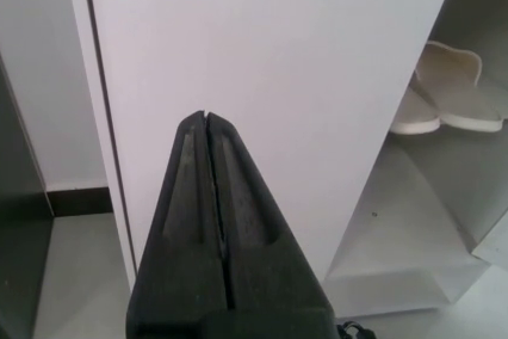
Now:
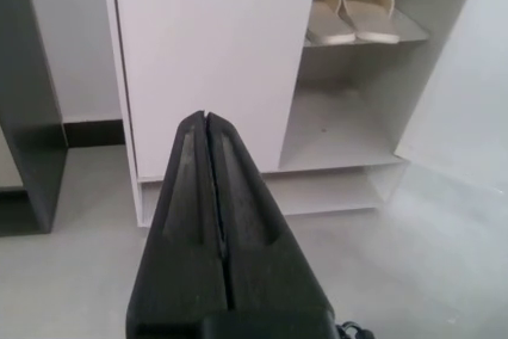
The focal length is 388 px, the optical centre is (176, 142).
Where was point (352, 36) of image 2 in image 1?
[436, 122]
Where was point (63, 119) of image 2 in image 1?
[47, 187]
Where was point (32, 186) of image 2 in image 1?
[2, 306]
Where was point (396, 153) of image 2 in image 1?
[474, 253]
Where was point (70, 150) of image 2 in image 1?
[57, 220]
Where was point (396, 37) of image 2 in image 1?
[496, 124]
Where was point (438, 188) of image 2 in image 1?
out of view
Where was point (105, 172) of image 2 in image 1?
[99, 254]
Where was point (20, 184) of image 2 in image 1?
out of view
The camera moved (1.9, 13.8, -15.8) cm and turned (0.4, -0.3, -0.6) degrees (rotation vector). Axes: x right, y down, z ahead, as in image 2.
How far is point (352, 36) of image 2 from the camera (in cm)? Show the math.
In image 1: (436, 122)
Lens distortion: small
Corrected for the turn = (436, 122) rotated by (-0.4, 0.3, 0.6) degrees = (439, 127)
Shift in y = 127 − 36 = 91 px
Pixels from centre = 127 − 142 = -15 px
Depth = (focal length × move down − pixels from centre × move ahead) / shift = (388 × 13.8 − (-15) × (-15.8)) / 91 = (5354.4 − 237) / 91 = 5117.4 / 91 = 56.2 cm
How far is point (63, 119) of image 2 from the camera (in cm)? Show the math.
In image 1: (47, 187)
Lens distortion: small
Corrected for the turn = (47, 187) rotated by (-0.4, 0.3, 0.6) degrees = (49, 188)
Shift in y = 188 − 119 = 69 px
Pixels from centre = 188 − 142 = 46 px
Depth = (focal length × move down − pixels from centre × move ahead) / shift = (388 × 13.8 − 46 × (-15.8)) / 69 = (5354.4 − (-726.8)) / 69 = 6081.2 / 69 = 88.1 cm
